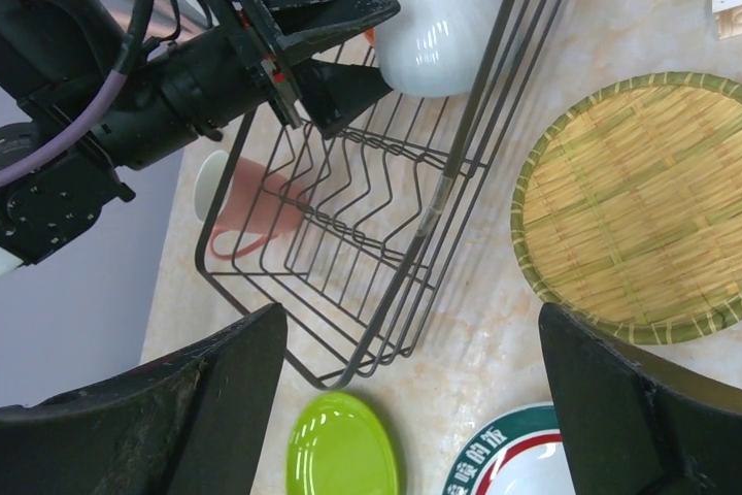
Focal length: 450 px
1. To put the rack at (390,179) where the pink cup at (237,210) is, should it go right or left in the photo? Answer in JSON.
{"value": "left"}
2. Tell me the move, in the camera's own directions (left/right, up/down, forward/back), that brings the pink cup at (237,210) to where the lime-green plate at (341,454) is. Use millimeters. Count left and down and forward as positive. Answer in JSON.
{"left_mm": -113, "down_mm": 236, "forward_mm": -33}
